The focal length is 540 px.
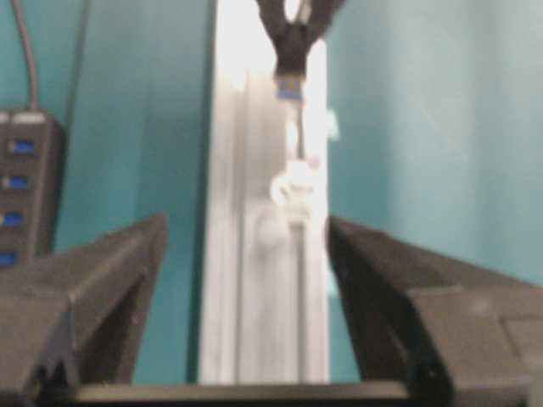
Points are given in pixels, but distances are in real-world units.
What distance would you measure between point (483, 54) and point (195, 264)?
0.212 metres

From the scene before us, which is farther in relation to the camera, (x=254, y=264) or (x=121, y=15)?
(x=121, y=15)

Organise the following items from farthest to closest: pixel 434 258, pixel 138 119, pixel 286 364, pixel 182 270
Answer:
pixel 138 119 → pixel 182 270 → pixel 286 364 → pixel 434 258

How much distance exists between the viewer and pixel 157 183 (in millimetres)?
304

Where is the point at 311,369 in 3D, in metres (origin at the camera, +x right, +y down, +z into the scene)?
(0.024, 0.080, 0.255)

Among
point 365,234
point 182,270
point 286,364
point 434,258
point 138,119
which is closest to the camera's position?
point 434,258

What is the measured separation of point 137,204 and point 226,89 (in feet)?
0.265

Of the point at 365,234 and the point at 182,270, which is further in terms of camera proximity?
the point at 182,270

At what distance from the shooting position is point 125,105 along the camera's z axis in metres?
0.320

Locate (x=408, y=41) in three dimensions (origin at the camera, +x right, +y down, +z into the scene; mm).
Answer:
(90, -97, 329)

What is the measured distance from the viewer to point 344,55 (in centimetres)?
32.7

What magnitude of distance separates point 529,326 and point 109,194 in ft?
0.849

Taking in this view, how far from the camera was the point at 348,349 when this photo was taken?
27.4 cm

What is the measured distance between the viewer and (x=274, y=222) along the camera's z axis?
0.275m

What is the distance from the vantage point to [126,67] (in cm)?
32.8

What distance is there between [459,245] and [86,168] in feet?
0.693

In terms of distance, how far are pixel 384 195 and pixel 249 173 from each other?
7.7 cm

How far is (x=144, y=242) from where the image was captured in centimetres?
12.8

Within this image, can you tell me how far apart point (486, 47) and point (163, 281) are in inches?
9.28

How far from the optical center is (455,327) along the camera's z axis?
77mm

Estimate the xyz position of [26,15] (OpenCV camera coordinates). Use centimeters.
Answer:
(-14.8, -11.7, 34.0)

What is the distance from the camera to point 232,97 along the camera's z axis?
29.9 cm

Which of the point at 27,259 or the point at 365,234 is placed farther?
the point at 27,259
